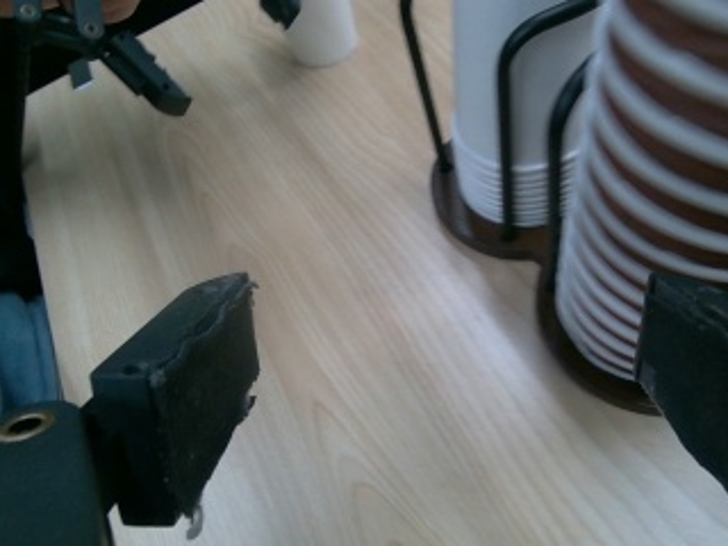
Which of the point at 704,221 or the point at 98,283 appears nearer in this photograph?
the point at 704,221

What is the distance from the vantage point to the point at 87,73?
0.50 meters

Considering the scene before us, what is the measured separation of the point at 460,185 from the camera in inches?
10.90

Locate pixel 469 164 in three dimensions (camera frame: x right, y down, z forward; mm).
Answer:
(54, -55, 247)

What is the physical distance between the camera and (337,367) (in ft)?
0.86

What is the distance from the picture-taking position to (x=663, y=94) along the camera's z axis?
10.2 cm

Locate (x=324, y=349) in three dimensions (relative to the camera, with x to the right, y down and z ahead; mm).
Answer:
(-21, 41, 271)

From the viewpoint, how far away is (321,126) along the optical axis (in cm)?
36.8

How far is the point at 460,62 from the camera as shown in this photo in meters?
0.21

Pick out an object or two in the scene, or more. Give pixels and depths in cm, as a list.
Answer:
- white cup [321, 28]: 38.3 cm
- brown cups [722, 171]: 10.2 cm
- white cups [478, 105]: 21.4 cm

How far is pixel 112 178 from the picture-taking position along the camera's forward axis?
401mm

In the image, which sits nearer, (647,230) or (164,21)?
(647,230)

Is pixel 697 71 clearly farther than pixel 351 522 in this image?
No

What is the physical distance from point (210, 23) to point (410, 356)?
0.41 meters

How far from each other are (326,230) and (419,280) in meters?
0.07

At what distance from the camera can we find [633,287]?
0.491ft

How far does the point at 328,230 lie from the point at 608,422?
0.19 metres

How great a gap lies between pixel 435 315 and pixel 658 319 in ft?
0.59
